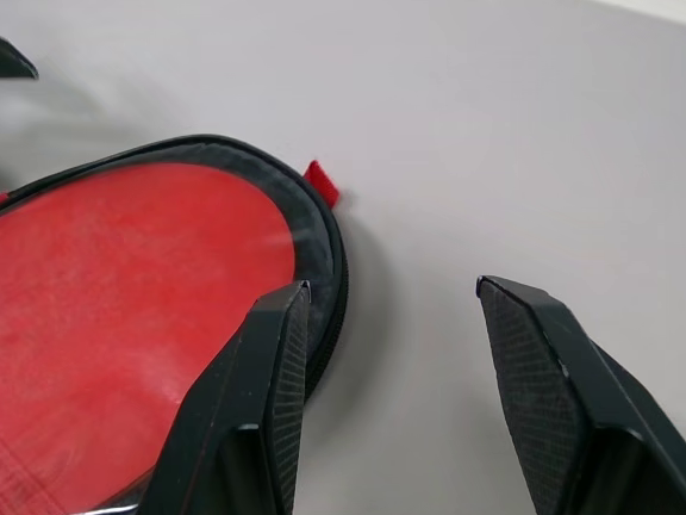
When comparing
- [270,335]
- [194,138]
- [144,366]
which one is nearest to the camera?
[270,335]

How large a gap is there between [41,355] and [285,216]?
104mm

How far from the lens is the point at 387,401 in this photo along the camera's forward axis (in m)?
0.150

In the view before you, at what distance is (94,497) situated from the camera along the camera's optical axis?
139 mm

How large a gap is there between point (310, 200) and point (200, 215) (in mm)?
48

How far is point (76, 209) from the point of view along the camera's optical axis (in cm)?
21.2

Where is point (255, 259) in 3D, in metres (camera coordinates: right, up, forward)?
(-0.035, -0.001, 0.186)

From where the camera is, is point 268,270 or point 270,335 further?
point 268,270

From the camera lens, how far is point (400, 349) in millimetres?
167

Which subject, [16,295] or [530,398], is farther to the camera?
[16,295]

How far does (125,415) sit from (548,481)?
134 mm

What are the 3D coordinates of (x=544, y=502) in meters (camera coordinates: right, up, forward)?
(0.031, -0.037, 0.071)

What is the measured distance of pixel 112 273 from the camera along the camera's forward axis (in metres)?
0.190

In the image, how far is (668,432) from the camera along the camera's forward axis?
0.061m

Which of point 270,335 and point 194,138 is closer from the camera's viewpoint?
point 270,335

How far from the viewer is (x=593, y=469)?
6.2 cm

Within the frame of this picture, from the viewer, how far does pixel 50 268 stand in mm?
193

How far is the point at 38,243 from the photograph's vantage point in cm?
20.2

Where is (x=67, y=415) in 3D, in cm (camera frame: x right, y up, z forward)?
(-9.1, -5.2, 15.5)

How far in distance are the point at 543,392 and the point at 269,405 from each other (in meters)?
0.041

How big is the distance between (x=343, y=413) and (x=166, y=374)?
6.3 centimetres

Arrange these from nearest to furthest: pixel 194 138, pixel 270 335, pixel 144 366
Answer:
pixel 270 335 → pixel 144 366 → pixel 194 138

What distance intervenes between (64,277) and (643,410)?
0.200 meters
